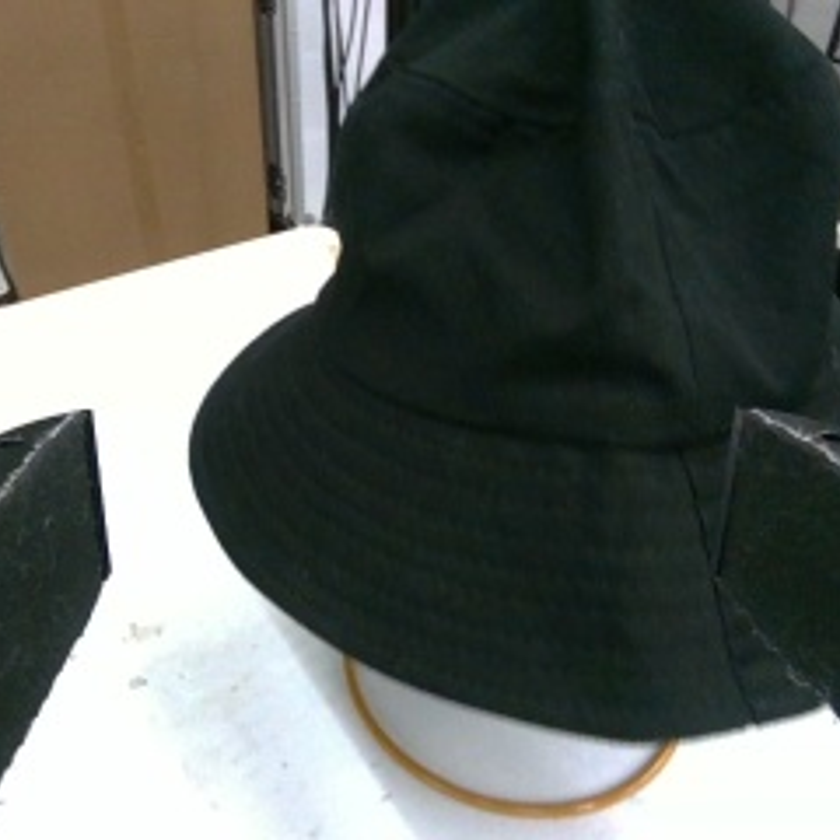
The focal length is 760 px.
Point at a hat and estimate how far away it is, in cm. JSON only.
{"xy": [460, 439], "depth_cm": 20.3}
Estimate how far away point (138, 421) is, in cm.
53.6
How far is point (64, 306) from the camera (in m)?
0.737
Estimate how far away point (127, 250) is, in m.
2.144
